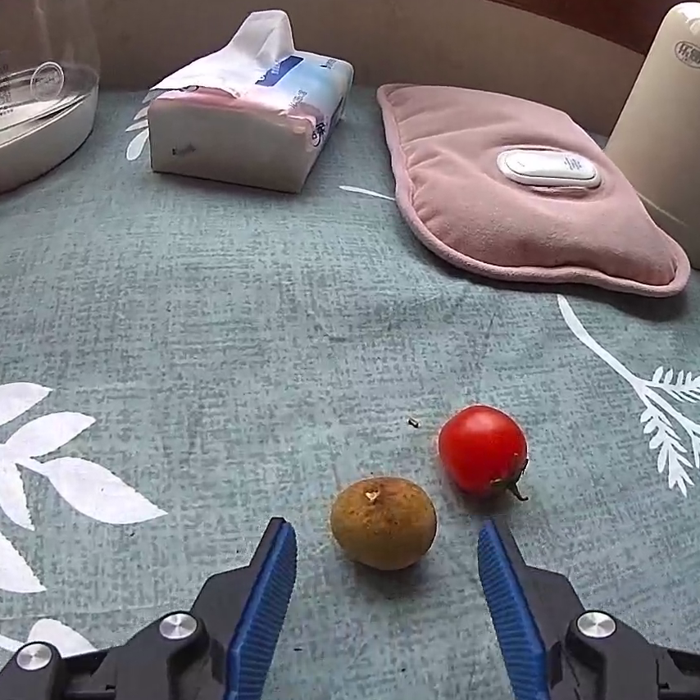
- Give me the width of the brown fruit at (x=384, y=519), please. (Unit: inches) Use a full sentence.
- From the image, the width of the brown fruit at (x=384, y=519) is estimated at 1.1 in.
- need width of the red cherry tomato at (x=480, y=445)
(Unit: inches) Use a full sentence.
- Width-wise, the red cherry tomato at (x=480, y=445) comes in at 1.1 in.
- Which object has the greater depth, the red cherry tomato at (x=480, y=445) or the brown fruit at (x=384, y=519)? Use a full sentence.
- Between the red cherry tomato at (x=480, y=445) and the brown fruit at (x=384, y=519), the object deeper in the scene is the red cherry tomato.
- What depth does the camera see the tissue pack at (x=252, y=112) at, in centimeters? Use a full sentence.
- From the lens, the tissue pack at (x=252, y=112) is about 21.5 cm away.
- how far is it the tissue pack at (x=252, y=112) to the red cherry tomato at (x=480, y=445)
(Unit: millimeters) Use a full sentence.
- The estimated distance from the red cherry tomato at (x=480, y=445) to the tissue pack at (x=252, y=112) is 194 mm.
